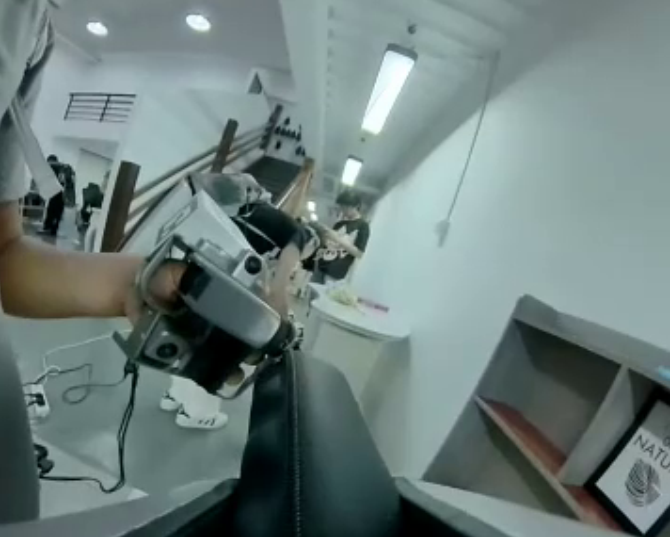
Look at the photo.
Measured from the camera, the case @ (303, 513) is 0.06 m away.
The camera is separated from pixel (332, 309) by 1.22 m.
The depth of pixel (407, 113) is 2.87 m.
